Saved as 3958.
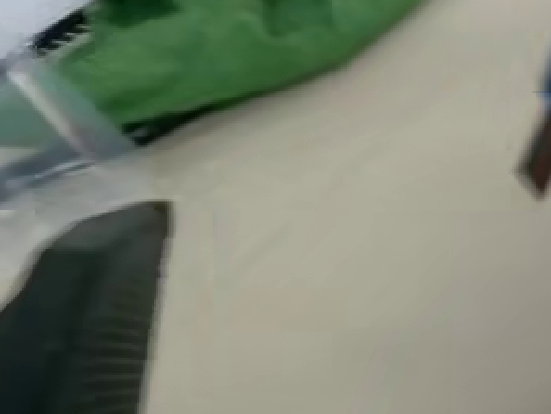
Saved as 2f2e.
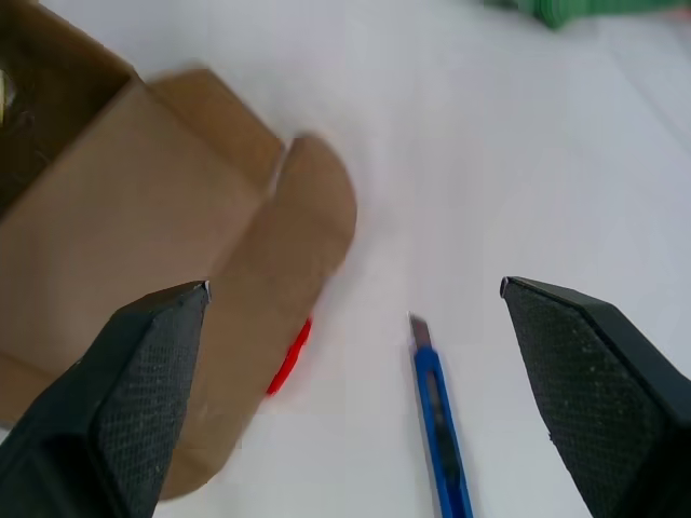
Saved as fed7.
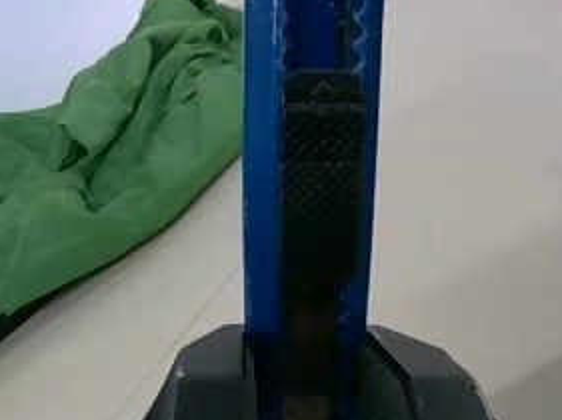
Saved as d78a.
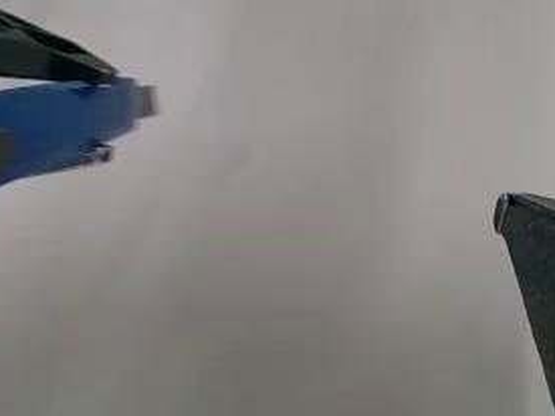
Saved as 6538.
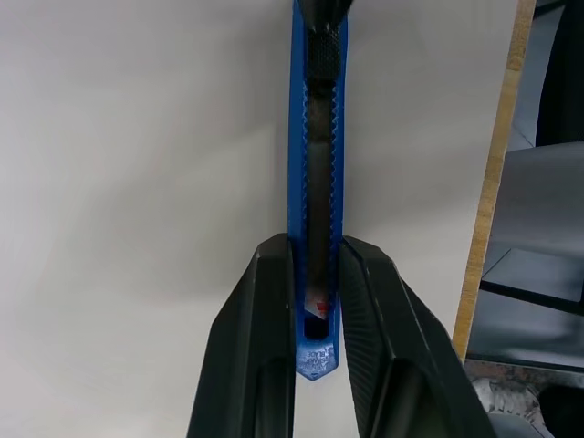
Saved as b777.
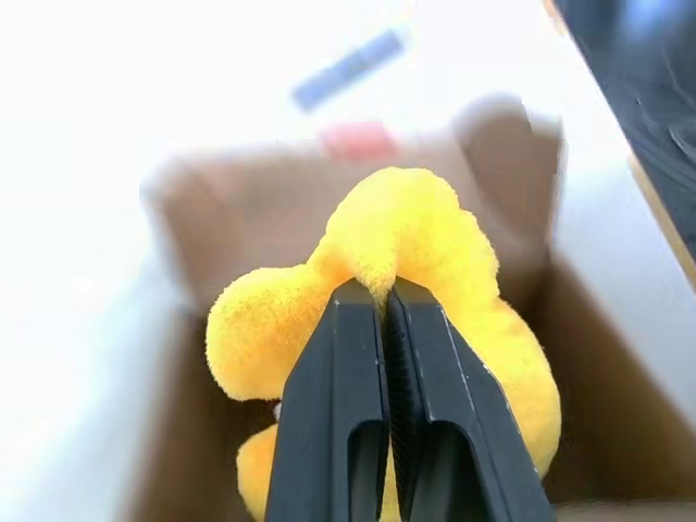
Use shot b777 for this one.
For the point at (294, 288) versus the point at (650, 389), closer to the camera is the point at (294, 288).
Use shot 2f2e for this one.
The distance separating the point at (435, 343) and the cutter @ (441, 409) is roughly 1.4 in.
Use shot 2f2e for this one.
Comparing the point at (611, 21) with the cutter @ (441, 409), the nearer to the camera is the cutter @ (441, 409).
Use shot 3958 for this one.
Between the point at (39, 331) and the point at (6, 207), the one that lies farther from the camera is the point at (6, 207).
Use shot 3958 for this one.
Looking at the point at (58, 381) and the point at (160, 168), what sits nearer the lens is the point at (58, 381).
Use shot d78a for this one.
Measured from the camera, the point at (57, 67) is 6.3 in away.
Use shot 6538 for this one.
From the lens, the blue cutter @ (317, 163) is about 3.7 in away.
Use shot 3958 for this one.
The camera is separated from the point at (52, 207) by 16.3 in.
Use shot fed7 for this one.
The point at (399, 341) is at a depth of 3.4 in.
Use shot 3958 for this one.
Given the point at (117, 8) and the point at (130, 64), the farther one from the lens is the point at (117, 8).
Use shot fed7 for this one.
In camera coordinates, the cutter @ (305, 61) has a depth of 3.2 in.
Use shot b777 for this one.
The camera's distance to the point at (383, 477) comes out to 2.5 in.
